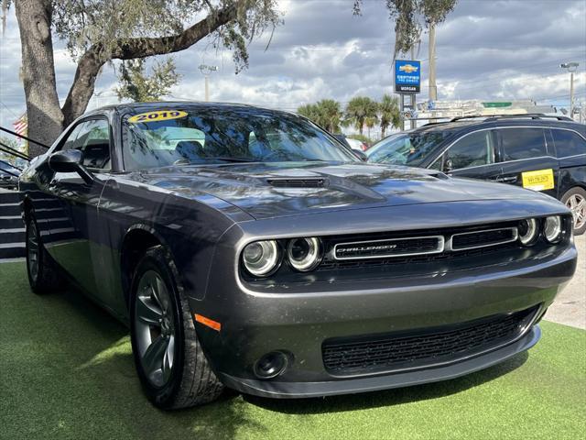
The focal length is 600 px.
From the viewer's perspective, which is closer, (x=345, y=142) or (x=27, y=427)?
(x=27, y=427)

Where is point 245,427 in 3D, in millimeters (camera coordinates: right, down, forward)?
(-210, 923, 2662)

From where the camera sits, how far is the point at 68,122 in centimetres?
1260

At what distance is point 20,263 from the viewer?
263 inches

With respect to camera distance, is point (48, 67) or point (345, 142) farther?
point (48, 67)

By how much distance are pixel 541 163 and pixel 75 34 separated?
9.58 meters

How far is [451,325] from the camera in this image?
2.52 m

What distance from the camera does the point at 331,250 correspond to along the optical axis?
7.80 ft

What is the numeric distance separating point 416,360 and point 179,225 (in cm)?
116

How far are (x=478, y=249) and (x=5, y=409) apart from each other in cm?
234

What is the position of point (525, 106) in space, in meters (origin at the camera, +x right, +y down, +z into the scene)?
(4.53, -2.21, 11.68)

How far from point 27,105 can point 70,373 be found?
9253mm

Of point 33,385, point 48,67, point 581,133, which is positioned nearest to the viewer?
point 33,385

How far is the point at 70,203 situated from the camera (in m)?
3.83

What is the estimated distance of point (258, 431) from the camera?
2633mm

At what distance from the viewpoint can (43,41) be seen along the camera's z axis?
36.5 feet

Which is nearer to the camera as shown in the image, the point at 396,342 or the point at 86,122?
the point at 396,342

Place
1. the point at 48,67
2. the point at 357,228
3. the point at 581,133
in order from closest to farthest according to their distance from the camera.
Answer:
the point at 357,228
the point at 581,133
the point at 48,67

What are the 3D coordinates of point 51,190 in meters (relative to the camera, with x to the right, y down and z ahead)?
(-1.73, -0.21, 4.29)

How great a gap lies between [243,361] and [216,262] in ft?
1.32

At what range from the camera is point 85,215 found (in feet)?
11.6

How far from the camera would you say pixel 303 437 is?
101 inches

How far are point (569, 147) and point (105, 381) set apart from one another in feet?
24.4
